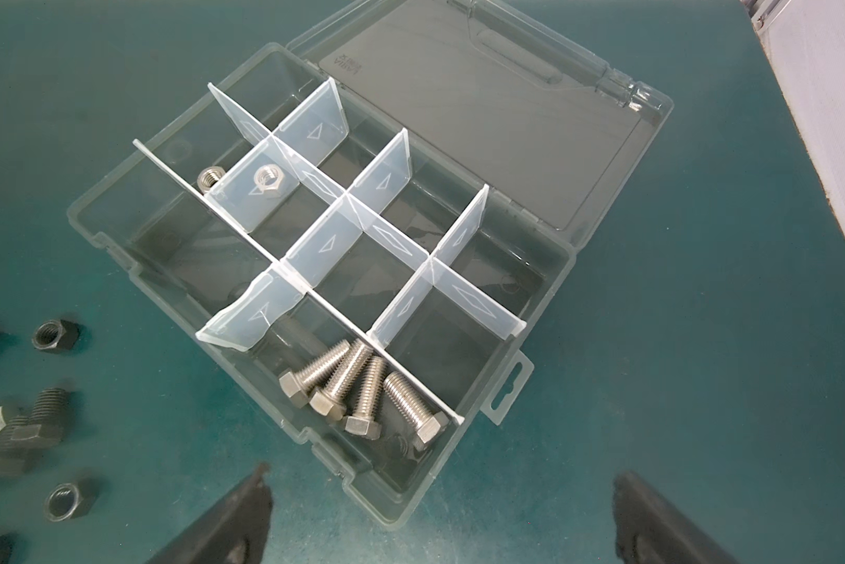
- Imagine looking back at the camera from the far side of the scene. Would the thick grey threaded screw at x=360, y=424 be on your right or left compared to the lid at x=517, y=102?
- right
- If this photo were mirrored by mistake, on which side of the silver hex bolt at x=326, y=400 would the lid at x=517, y=102 appear, left or right?
- left
- If the image were flipped so that left becomes right, which side of the thick grey threaded screw at x=360, y=424 would the silver nut at x=55, y=337 be on, right or left?
- right
- Which direction in the camera image, left or right, would you advise sending the gripper so it ends up farther from the silver nut at x=55, y=337?
- right
- Dragging both straight at the camera, does the silver hex bolt at x=326, y=400 reach it after the lid at x=517, y=102?
- no
- Camera's-eye view: which sideways move, left or right, would risk hitting the silver hex bolt at x=326, y=400?
- left
